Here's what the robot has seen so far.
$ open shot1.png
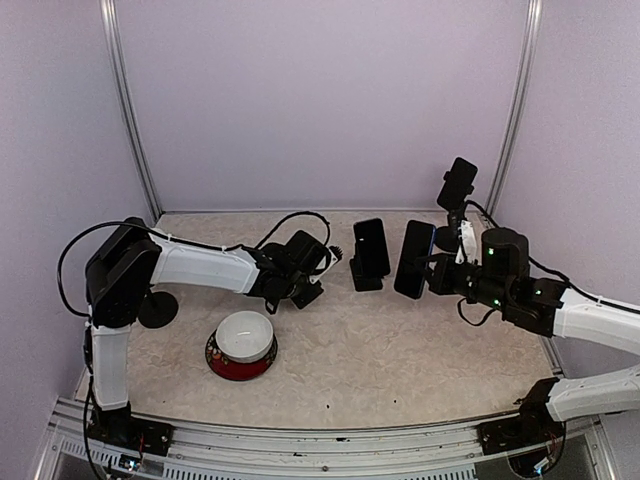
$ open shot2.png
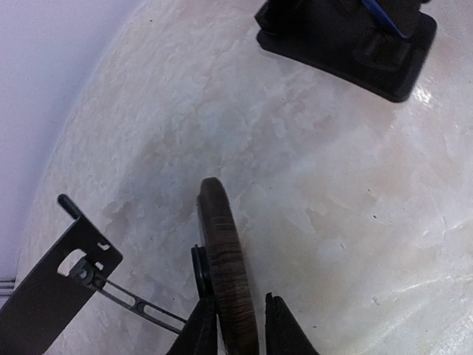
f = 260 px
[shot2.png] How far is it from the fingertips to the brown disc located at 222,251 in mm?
27 mm.
